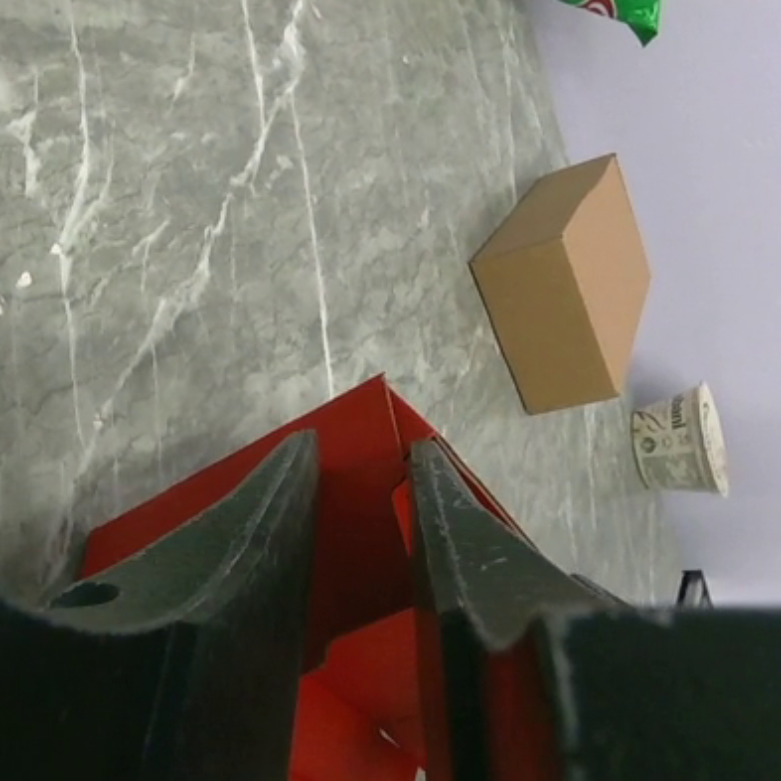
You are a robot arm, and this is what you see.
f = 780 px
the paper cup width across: 2.8 inches.
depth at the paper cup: 23.1 inches.
